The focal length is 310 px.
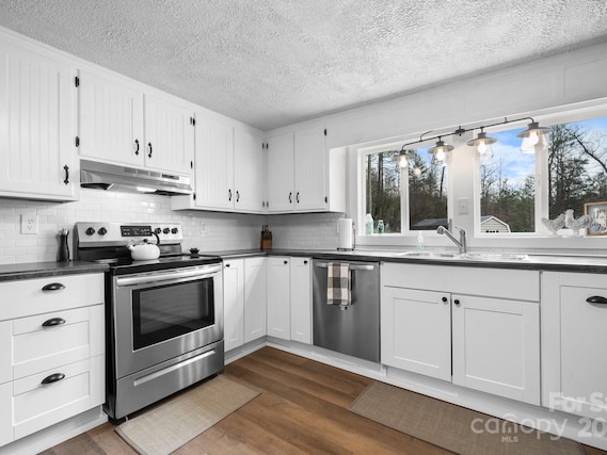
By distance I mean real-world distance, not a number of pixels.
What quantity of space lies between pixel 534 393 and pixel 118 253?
3172 millimetres

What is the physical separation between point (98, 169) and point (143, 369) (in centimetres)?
147

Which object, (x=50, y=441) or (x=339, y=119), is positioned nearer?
(x=50, y=441)

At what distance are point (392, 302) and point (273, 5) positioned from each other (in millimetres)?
2153

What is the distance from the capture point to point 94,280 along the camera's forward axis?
2020 mm

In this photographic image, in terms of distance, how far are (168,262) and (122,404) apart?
936 millimetres

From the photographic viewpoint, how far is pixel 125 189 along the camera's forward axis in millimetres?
2724

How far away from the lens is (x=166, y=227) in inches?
119

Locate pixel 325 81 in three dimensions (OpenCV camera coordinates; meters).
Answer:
(0.19, -1.22, 2.56)

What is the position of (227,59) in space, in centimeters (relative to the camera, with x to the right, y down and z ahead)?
(-54, -122, 227)

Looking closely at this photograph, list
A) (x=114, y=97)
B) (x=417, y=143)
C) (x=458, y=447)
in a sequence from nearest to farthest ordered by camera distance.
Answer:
(x=458, y=447) → (x=114, y=97) → (x=417, y=143)

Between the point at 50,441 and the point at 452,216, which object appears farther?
the point at 452,216

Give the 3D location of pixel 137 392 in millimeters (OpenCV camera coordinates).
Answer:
(-1102, 1101, 2113)

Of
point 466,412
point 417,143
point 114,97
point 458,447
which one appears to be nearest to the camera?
point 458,447

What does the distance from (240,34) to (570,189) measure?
2721 mm

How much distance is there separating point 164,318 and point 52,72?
1840mm

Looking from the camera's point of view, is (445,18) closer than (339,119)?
Yes

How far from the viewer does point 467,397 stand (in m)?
2.12

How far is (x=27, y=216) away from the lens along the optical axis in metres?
2.28

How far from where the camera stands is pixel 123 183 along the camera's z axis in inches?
96.5

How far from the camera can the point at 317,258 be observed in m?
2.93

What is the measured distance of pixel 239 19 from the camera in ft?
6.03

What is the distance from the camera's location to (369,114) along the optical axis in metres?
2.99
